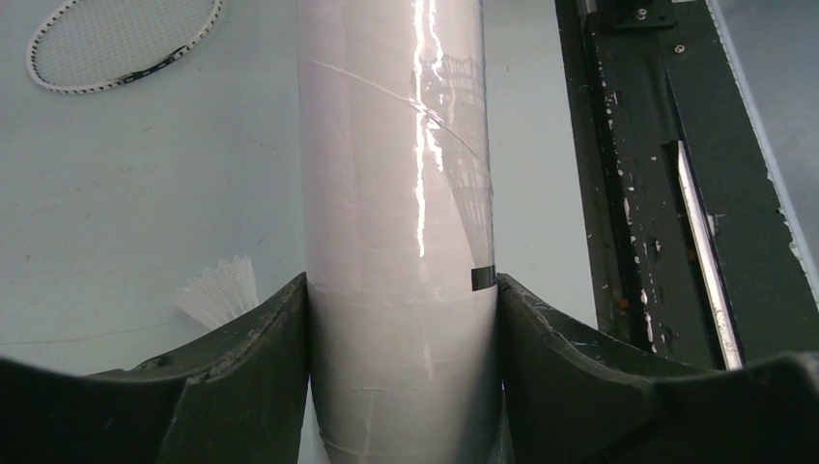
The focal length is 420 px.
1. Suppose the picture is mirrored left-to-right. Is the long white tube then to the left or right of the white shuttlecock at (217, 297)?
left
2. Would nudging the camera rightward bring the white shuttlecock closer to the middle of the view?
no
